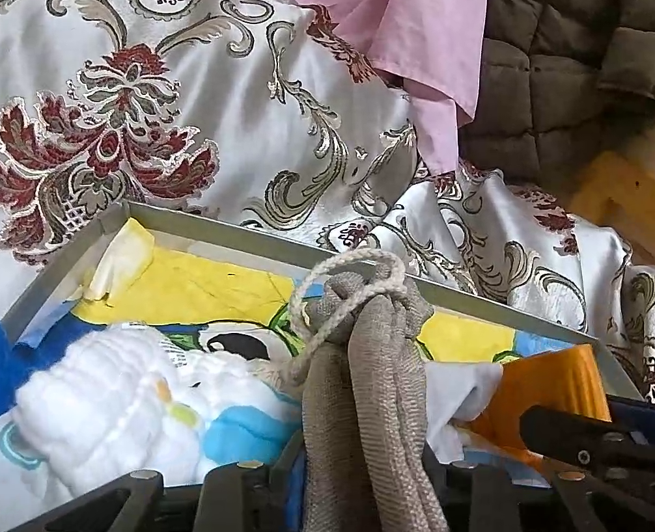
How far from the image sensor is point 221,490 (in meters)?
0.086

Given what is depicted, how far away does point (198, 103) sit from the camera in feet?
1.037

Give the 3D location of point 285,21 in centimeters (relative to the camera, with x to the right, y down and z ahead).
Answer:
(-3.7, -20.5, 37.0)

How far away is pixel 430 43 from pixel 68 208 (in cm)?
40.6

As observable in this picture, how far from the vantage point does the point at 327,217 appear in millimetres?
369

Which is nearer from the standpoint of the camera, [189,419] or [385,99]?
[189,419]

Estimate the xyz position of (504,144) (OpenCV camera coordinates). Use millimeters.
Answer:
(210, -151, 550)

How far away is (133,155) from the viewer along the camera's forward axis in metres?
0.297

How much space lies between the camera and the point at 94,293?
0.232m

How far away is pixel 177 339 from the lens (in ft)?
0.772

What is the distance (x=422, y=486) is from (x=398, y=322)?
64 millimetres

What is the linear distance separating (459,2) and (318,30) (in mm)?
193

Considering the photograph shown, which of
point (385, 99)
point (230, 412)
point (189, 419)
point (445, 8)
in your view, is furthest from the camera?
point (445, 8)

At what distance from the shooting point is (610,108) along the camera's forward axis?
0.497 m

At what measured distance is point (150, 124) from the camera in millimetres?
301

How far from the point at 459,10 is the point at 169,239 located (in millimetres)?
423

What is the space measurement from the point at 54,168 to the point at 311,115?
0.190 meters

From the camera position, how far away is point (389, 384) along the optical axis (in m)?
0.123

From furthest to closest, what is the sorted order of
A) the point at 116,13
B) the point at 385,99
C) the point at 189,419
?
the point at 385,99
the point at 116,13
the point at 189,419

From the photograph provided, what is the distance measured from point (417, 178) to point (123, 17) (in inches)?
11.32

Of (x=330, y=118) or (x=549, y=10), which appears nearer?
(x=330, y=118)

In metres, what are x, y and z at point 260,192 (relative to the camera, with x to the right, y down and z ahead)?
(-0.047, -0.052, 0.337)

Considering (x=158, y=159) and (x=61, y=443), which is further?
(x=158, y=159)
